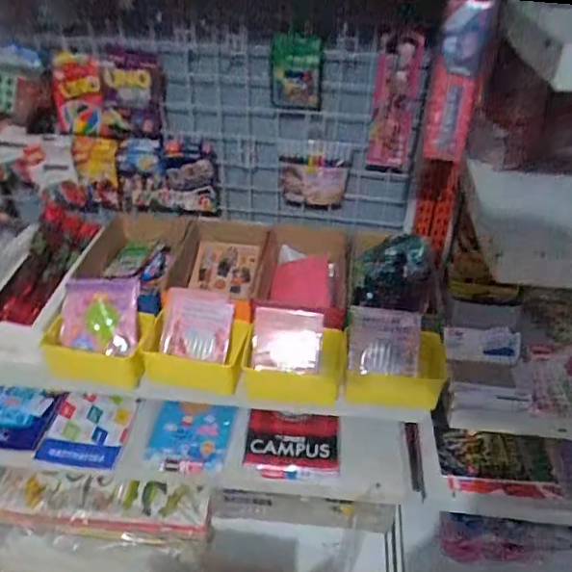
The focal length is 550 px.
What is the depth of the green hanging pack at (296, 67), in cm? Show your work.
Edges: (296, 33), (296, 109)
Actual span ≈ 12.4 cm
Apparent span = 109 − 33 = 76 px
Distance from the camera = focal length × actual span / apparent span = 550 × 12.4 / 76 = 89.7 cm
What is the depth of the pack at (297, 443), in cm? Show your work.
Edges: (245, 443), (339, 443)
Actual span ≈ 18.1 cm
Apparent span = 339 − 245 = 94 px
Distance from the camera = focal length × actual span / apparent span = 550 × 18.1 / 94 = 105.9 cm
